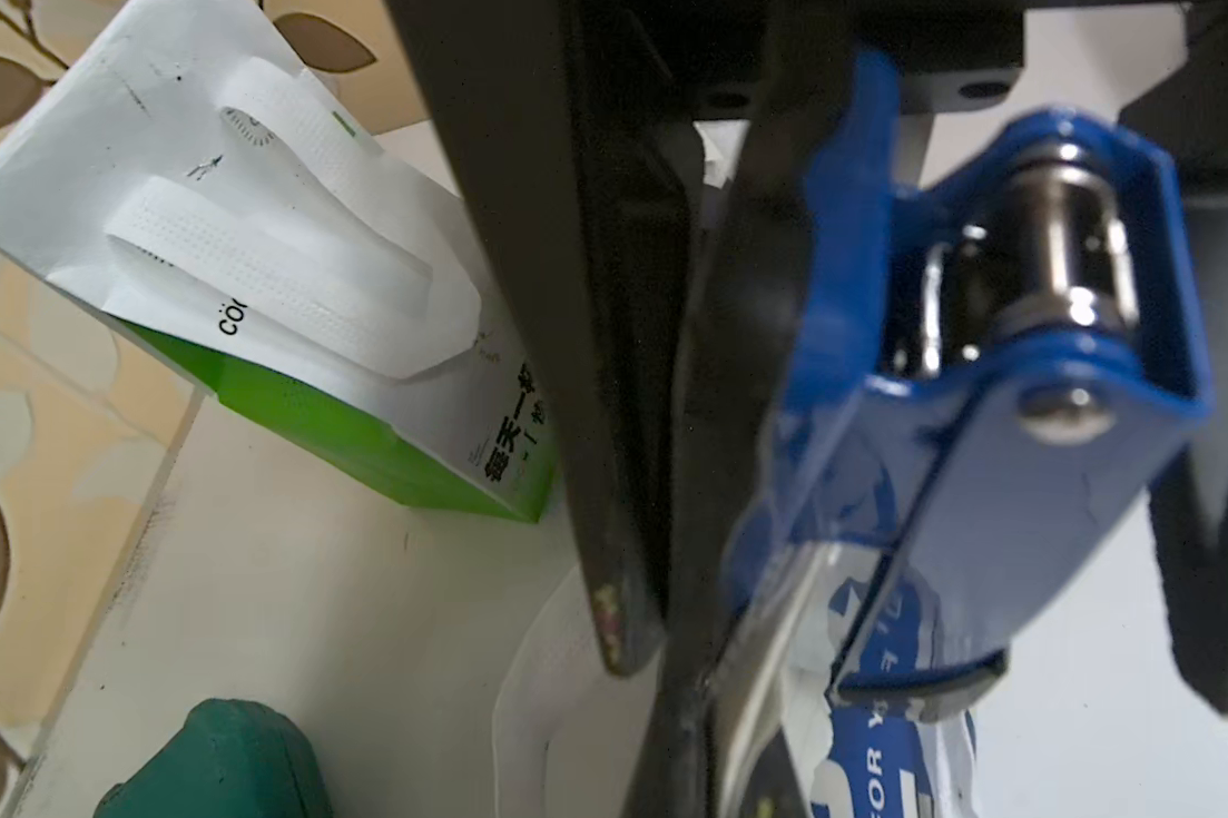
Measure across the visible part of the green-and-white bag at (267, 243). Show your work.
True size ~ 25.5 cm
Edges: (70, 69), (546, 490)
Size in the image = sqrt((546 - 70)**2 + (490 - 69)**2) = 635 px
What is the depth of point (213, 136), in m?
0.280
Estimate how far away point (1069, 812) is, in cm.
26.9
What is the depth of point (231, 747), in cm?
32.4
